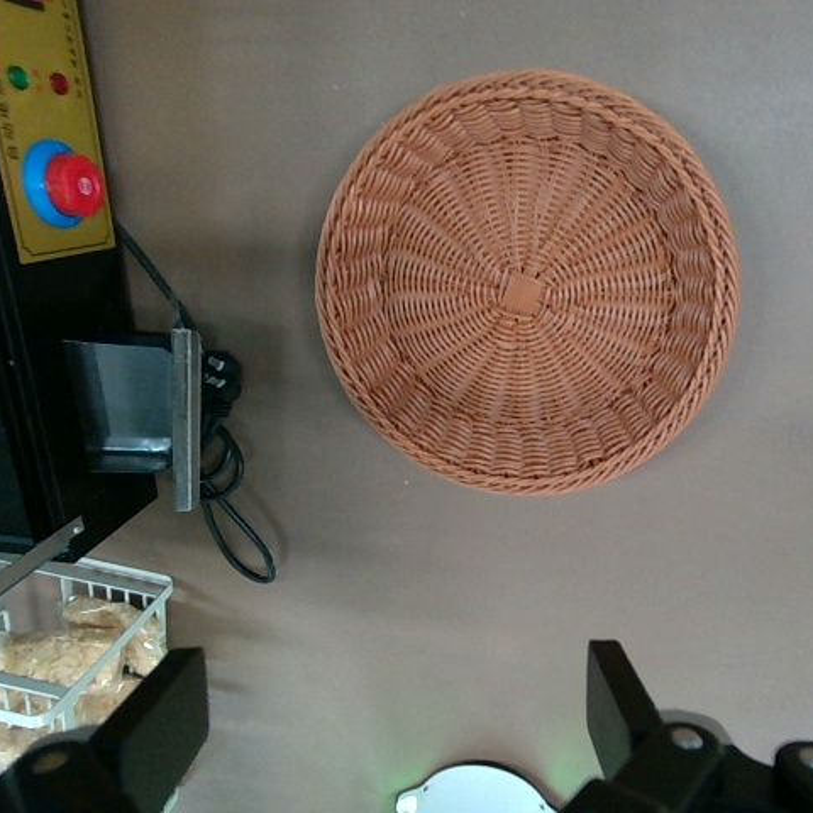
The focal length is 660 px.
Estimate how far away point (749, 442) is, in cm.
52.3
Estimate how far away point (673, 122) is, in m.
0.448
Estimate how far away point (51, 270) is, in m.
0.458
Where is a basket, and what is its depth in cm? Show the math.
Pixel: (527, 280)
Endpoints: (527, 71), (527, 493)
Size in the image = 493 − 71 = 422 px
Real size ≈ 28.8 cm
Depth = focal length × real size / size in the image = 660 × 28.8 / 422 = 45.0 cm
